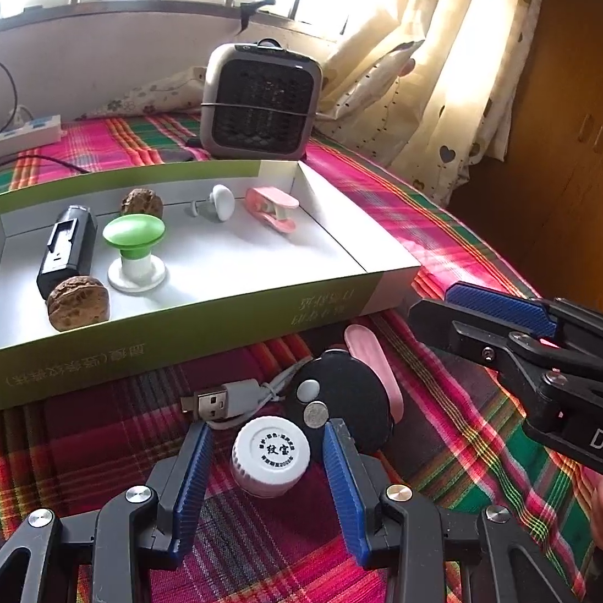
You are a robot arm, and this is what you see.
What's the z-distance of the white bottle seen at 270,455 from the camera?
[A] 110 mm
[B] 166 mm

[A] 110 mm

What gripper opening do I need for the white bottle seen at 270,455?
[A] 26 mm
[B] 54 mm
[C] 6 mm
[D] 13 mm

[A] 26 mm

